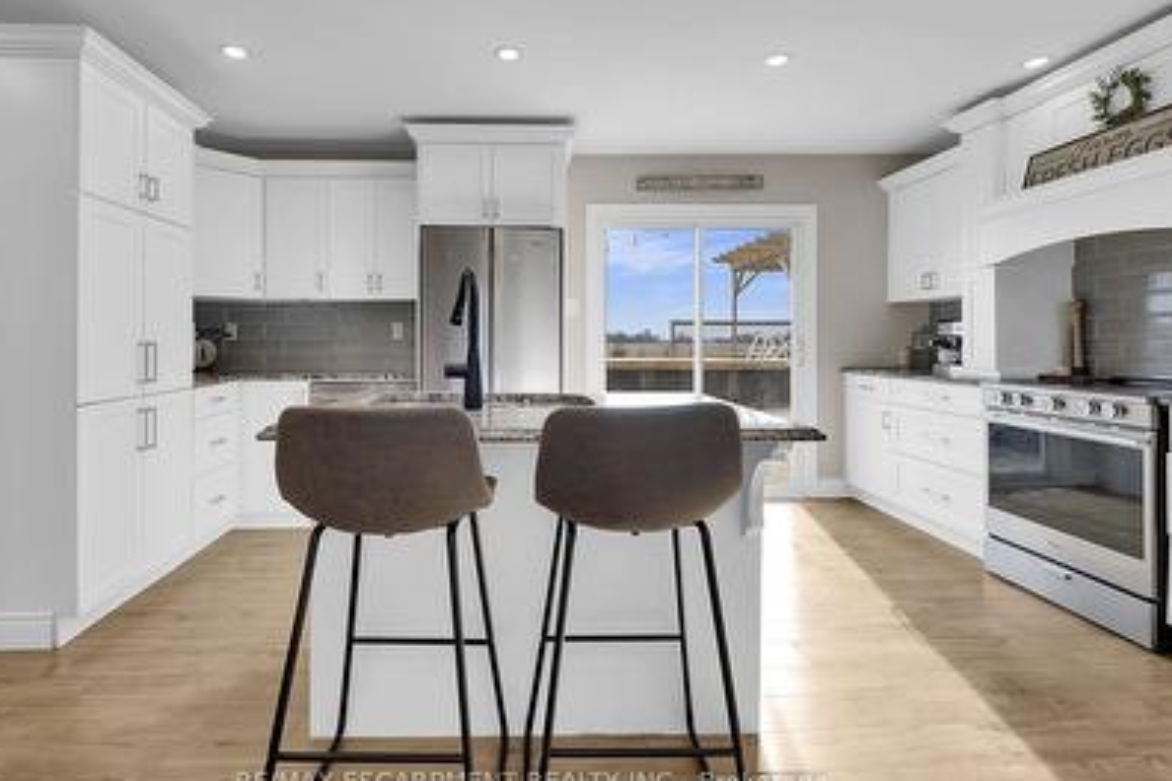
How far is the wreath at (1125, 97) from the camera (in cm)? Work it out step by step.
Edge pixels: (1088, 97), (1154, 97)
Actual span ≈ 28.4 cm
Span in pixels = 1154 - 1088 = 66 px
Focal length ≈ 710 px
Depth = focal length · actual span / span in pixels = 710 · 28.4 / 66 = 305.5 cm
